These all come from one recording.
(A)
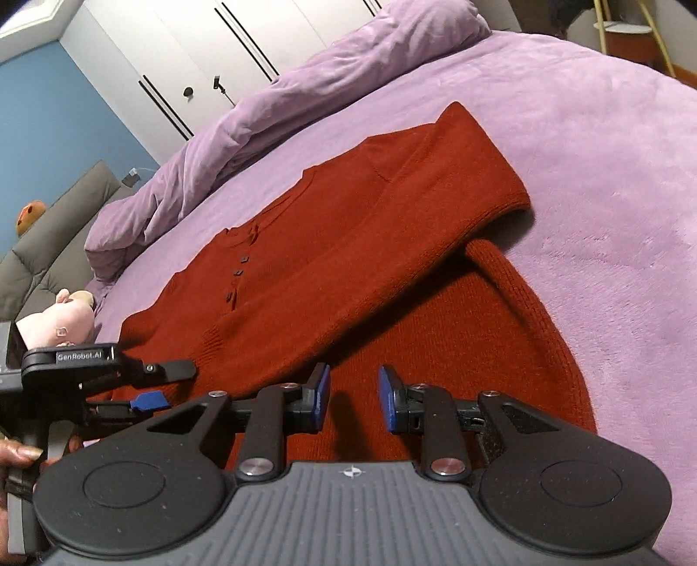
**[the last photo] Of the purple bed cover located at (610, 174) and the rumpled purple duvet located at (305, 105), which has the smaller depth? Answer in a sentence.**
The purple bed cover sits closer.

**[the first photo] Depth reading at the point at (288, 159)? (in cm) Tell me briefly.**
58.9 cm from the camera.

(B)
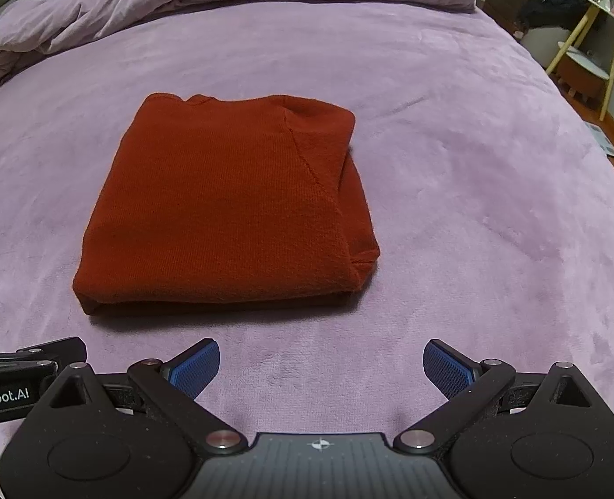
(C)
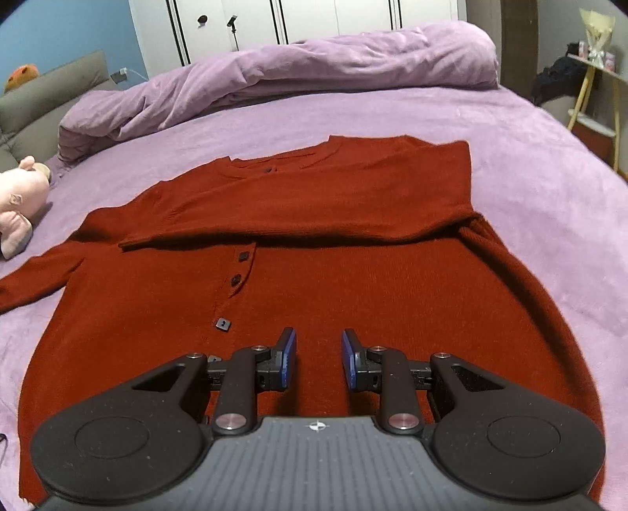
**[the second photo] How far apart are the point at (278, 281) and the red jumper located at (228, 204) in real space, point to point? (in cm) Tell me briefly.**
Around 6.6 cm.

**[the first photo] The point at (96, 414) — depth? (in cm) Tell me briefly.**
16.6 cm or so.

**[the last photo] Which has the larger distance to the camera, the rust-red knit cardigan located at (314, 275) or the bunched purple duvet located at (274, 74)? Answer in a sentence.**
The bunched purple duvet is further.

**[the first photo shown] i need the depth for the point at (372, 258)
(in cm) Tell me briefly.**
Roughly 20.4 cm.

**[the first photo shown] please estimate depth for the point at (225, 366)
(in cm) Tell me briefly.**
Approximately 21.4 cm.

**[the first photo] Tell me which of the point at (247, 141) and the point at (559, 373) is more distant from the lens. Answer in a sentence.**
The point at (247, 141) lies farther out.

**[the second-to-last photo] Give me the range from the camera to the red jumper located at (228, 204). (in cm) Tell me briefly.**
Looks like 22.6 cm.

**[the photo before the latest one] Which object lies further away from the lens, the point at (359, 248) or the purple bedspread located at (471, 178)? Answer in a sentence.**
The purple bedspread located at (471, 178) sits farther back.

